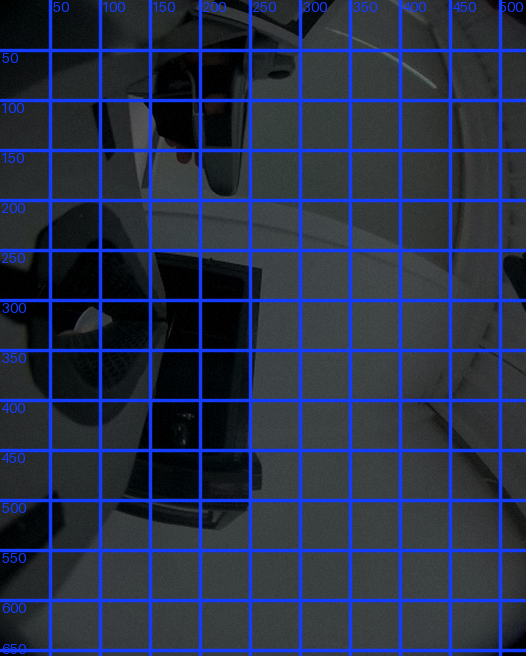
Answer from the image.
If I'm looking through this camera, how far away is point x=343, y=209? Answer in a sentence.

The estimated depth of point x=343, y=209 from the camera is 83.0 cm.

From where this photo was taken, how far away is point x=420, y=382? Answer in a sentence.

The estimated depth of point x=420, y=382 from the camera is 113.8 cm.

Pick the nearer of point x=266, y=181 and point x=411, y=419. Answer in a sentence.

Depth-wise, of point x=266, y=181 and point x=411, y=419, the nearer is point x=266, y=181.

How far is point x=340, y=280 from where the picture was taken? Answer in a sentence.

Point x=340, y=280 is at a depth of 77.4 cm.

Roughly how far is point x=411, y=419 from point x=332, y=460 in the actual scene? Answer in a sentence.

Going straight from point x=411, y=419 to point x=332, y=460 covers 82.9 cm.

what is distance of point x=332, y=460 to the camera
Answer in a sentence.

From the lens, point x=332, y=460 is about 82.3 cm away.

